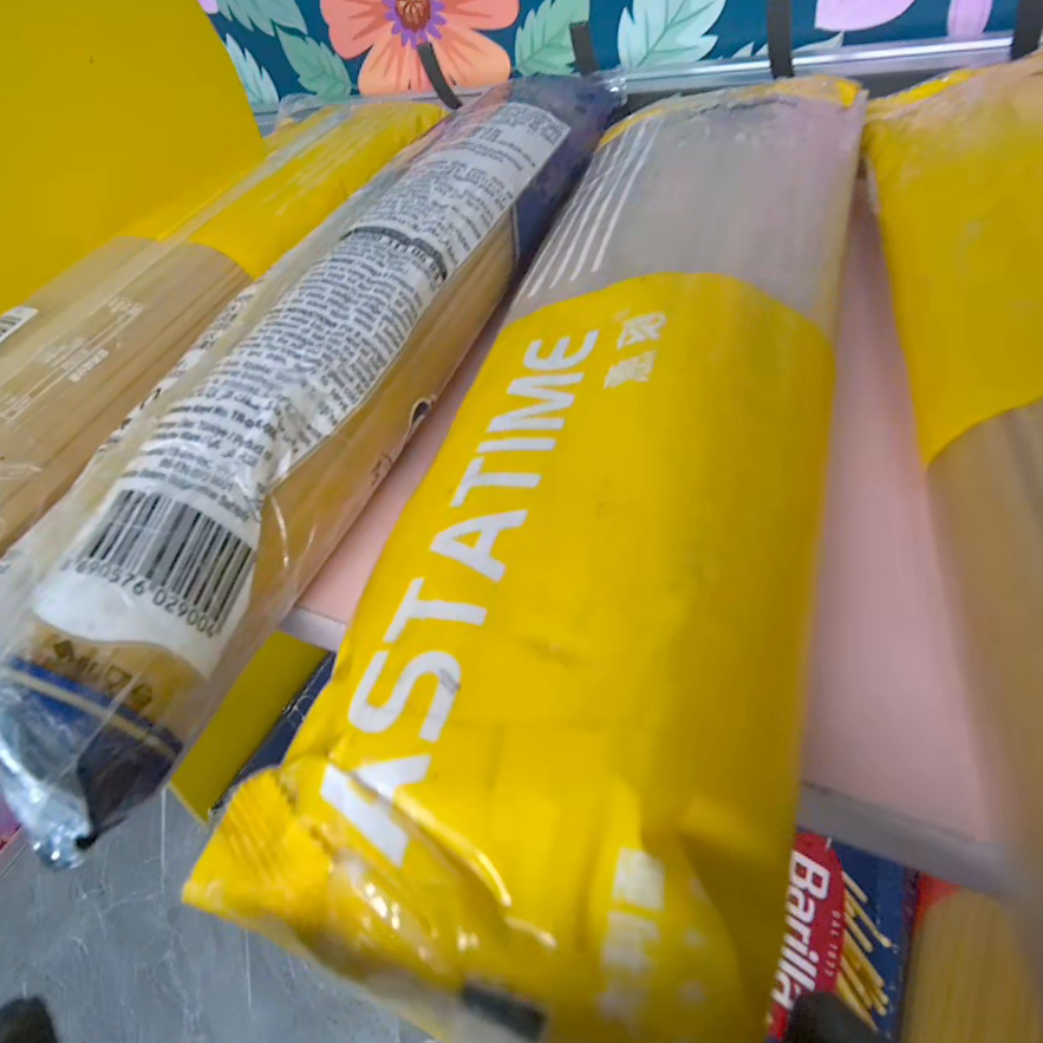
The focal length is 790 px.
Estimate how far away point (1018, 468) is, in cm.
12.6
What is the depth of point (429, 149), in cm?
24.0
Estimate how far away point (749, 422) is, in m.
0.13
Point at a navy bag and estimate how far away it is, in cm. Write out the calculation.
Location: (235, 448)
Edge pixels: (183, 365), (352, 521)
Span in the image = √((352 − 183)² + (521 − 365)²) = 230 px
Actual span ≈ 5.2 cm
Distance = focal length × actual span ÷ span in the image = 790 × 5.2 ÷ 230 = 17.9 cm
